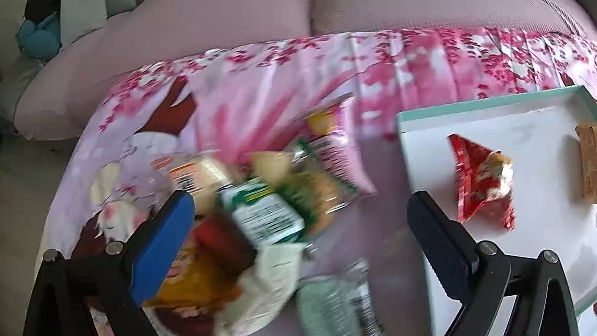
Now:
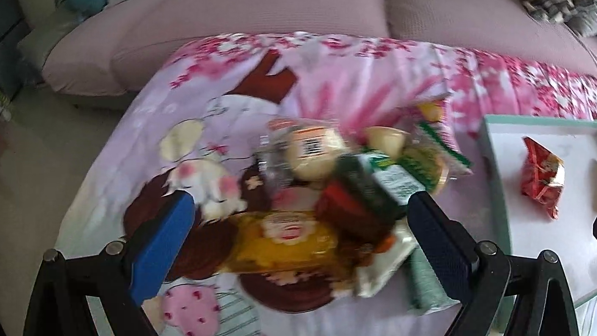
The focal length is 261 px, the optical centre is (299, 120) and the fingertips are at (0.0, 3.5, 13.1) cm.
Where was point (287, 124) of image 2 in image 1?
[165, 163]
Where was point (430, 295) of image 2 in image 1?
out of view
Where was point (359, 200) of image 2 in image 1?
[229, 238]
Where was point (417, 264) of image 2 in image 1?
[302, 305]
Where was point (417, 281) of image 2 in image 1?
[304, 324]
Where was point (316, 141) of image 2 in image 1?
[188, 178]
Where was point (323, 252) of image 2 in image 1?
[198, 291]
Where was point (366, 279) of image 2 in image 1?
[223, 326]
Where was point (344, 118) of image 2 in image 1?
[236, 142]
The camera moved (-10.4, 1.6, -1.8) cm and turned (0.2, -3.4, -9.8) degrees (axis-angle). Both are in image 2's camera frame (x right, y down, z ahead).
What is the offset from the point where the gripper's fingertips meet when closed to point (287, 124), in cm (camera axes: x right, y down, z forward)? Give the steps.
Same point in image 1: (165, 163)
Lens distortion: too large to triangulate
Depth by eye ≈ 23.8 cm
Right of the camera = (x − centre x) × depth ÷ focal length = (287 − 299) × 23.8 ÷ 261 = -1.1 cm
Down from the camera = (y − centre y) × depth ÷ focal length = (124 − 120) × 23.8 ÷ 261 = 0.4 cm
Offset = (right, down, depth) − fingertips = (-1.1, 0.4, 23.8) − (0.0, 3.5, 13.1) = (-1.1, -3.1, 10.7) cm
Is that point where the fingertips would close? no
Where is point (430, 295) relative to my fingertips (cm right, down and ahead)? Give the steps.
Same point in image 1: out of view, so can't triangulate
Depth by eye ≈ 14.6 cm
Right of the camera ≈ 10.0 cm
Down from the camera ≈ 13.4 cm
Offset = (right, down, depth) − fingertips = (10.0, 13.4, 14.6) − (0.0, 3.5, 13.1) = (10.0, 9.9, 1.5) cm
Is that point where the fingertips would close? no
